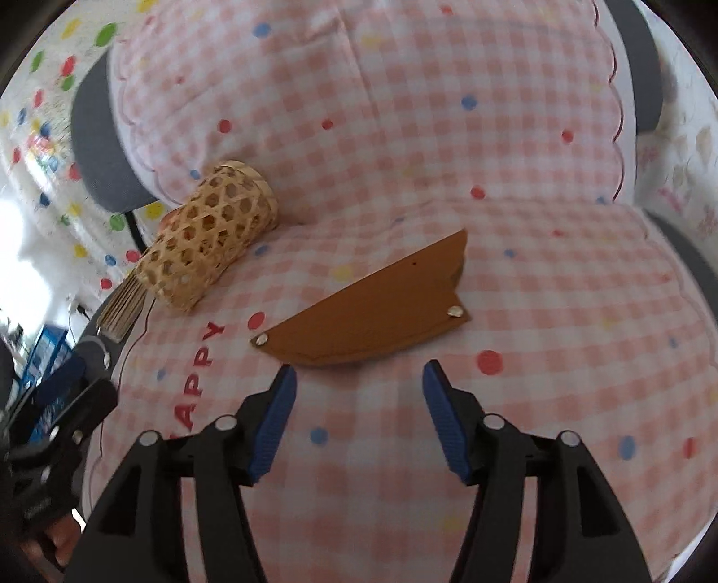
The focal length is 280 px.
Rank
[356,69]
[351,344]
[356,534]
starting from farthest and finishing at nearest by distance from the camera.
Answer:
[356,69] → [351,344] → [356,534]

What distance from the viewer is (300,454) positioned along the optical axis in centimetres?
11.8

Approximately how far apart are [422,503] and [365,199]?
0.262m

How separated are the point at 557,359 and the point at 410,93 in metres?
0.228

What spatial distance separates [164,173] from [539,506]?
39.7 centimetres

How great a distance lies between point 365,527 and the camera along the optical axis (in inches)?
3.58

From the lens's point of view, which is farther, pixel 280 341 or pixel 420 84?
pixel 420 84

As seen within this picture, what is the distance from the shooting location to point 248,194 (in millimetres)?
216

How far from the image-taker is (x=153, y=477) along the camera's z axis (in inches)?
1.78

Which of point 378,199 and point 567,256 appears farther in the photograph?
point 378,199

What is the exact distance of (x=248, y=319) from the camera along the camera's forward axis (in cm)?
18.4

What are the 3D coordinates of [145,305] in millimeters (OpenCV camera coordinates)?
(-247, 3, 251)

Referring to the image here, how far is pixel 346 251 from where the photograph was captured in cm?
22.5

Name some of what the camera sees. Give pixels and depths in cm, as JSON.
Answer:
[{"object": "pink checked cloth", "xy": [516, 278], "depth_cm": 16.3}, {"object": "basket", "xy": [206, 238], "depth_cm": 19.6}]

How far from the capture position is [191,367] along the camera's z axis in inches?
6.79

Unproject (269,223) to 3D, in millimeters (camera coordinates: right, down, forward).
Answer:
(-88, -79, 258)

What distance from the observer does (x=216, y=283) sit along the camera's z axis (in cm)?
23.1

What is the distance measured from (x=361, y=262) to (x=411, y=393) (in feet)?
0.380
